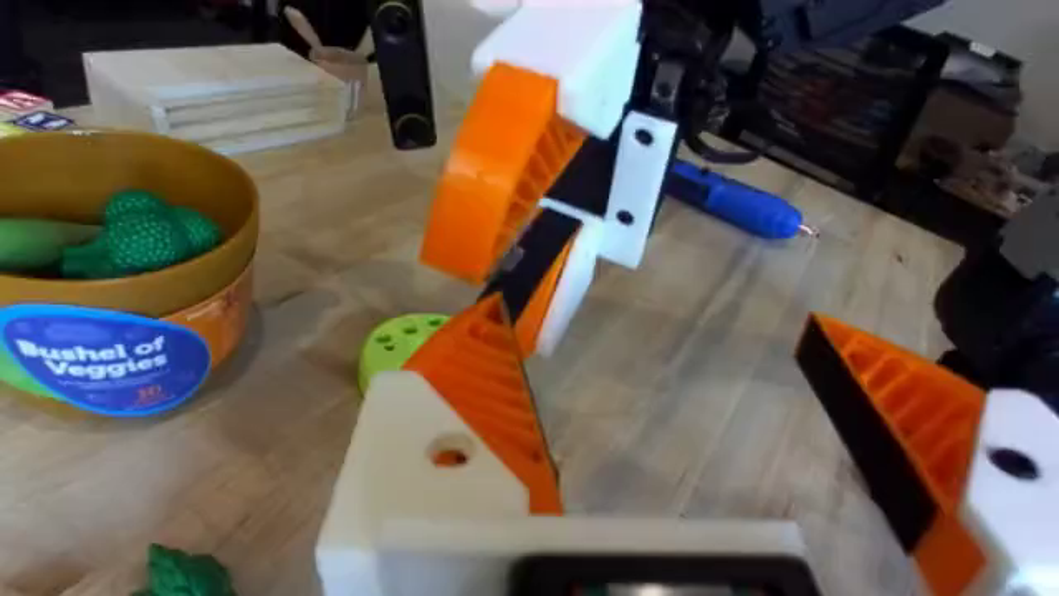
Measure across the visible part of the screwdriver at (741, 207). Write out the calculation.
Physical size ≈ 4.5 cm
Edges: (735, 225), (750, 187)
Apparent size = √((750 − 735)² + (225 − 187)²) = 41 px
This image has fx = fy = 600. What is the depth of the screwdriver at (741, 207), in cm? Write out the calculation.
Distance from the camera = focal length × physical size ÷ apparent size = 600 × 4.5 ÷ 41 = 65.9 cm
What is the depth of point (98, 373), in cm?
26.9
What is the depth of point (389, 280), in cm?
44.9
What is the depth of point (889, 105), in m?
1.60
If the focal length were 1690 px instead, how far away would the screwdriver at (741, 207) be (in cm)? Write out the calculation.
Distance from the camera = focal length × physical size ÷ apparent size = 1690 × 4.5 ÷ 41 = 185.5 cm
